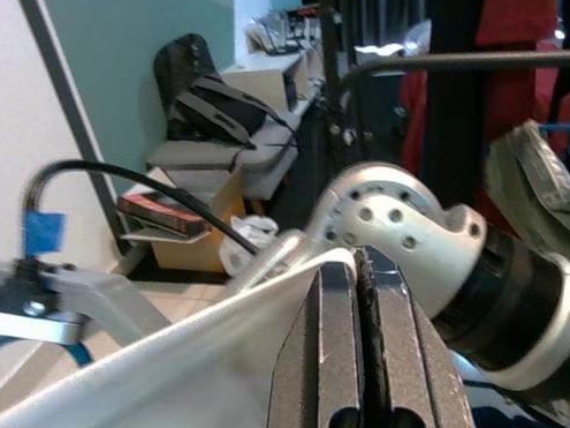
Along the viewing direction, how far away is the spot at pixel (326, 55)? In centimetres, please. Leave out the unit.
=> 68.8
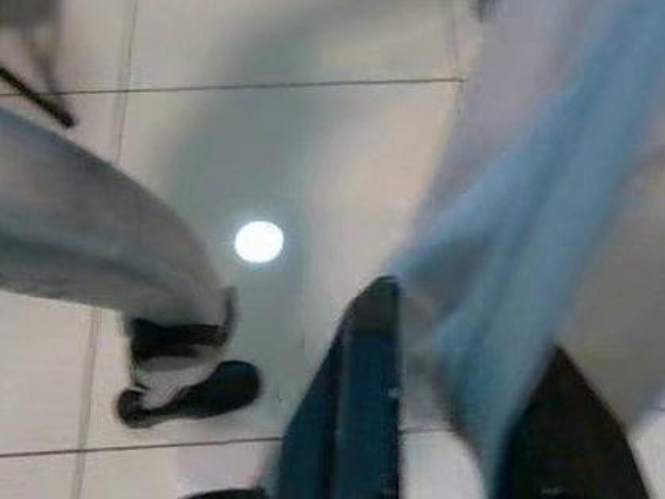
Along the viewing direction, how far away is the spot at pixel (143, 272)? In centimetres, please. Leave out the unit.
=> 39.5
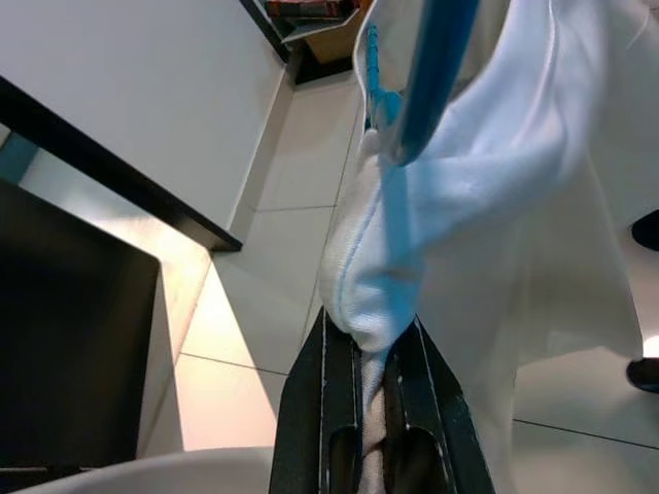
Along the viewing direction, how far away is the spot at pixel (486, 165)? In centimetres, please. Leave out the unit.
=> 8.7
